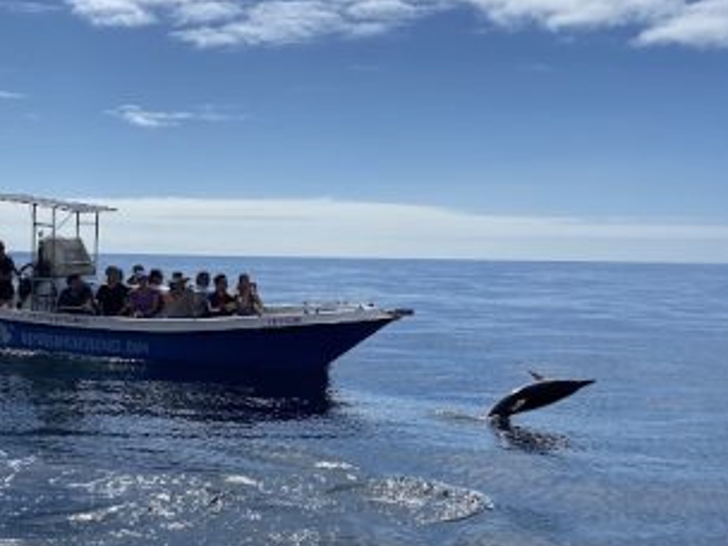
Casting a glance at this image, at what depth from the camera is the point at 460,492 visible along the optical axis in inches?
552

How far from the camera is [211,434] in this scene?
57.0ft

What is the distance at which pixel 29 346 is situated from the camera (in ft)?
85.3

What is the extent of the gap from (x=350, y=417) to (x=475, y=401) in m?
4.80

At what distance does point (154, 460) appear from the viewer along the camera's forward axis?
14.8m

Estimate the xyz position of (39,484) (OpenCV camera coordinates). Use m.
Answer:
(-4.33, 2.84, 13.03)

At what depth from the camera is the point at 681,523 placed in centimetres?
1334

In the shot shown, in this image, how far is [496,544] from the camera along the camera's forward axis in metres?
11.6

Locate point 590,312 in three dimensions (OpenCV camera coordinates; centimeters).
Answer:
(1420, 257, 6580)

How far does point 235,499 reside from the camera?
12.8 meters

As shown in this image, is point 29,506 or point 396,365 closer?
point 29,506

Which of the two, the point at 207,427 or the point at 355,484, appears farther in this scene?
the point at 207,427

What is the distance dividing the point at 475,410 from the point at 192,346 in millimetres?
6984

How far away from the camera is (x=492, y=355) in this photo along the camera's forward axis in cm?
3575

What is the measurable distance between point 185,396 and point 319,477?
7765 millimetres

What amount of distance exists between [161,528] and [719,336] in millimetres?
40405

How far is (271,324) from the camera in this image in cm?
2367

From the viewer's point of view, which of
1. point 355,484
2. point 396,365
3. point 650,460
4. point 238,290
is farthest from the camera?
point 396,365

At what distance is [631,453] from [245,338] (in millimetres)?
9560

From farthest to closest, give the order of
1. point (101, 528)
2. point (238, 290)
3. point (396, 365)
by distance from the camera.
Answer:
1. point (396, 365)
2. point (238, 290)
3. point (101, 528)

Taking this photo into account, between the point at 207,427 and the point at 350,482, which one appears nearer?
the point at 350,482

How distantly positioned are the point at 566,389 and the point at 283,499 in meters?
9.53

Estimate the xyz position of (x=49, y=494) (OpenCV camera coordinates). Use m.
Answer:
(-4.05, 2.85, 12.54)
